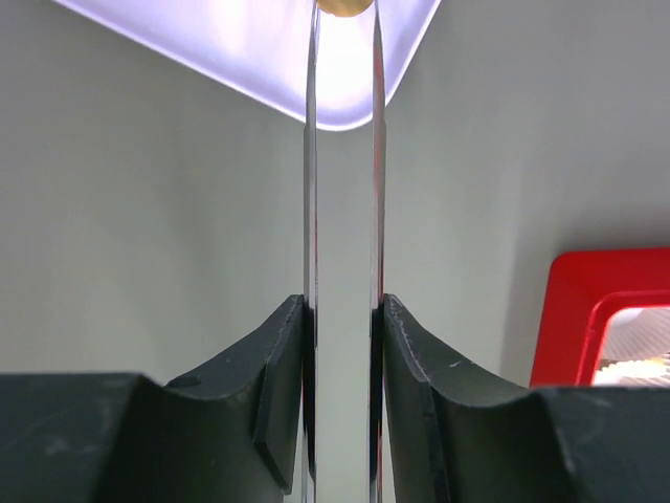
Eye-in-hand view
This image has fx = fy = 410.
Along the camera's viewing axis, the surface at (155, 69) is 22.7 centimetres out.
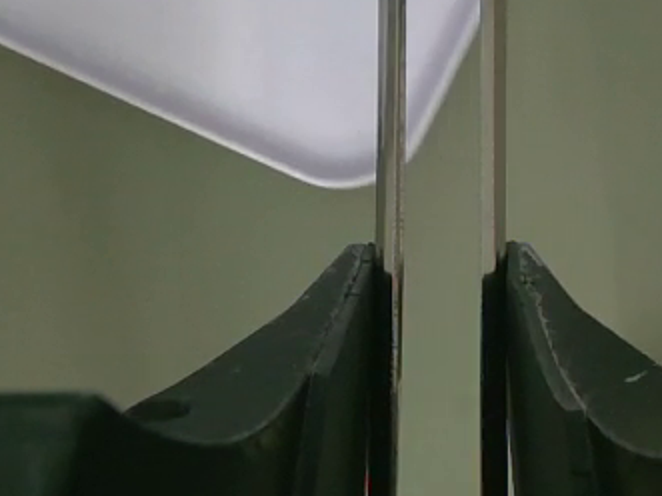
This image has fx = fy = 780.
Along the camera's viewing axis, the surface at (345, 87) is 30.2 centimetres out.
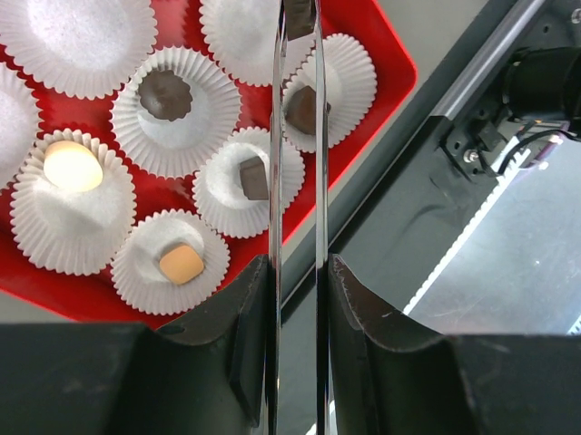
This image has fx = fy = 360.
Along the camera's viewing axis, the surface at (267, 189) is 24.7 centimetres out.
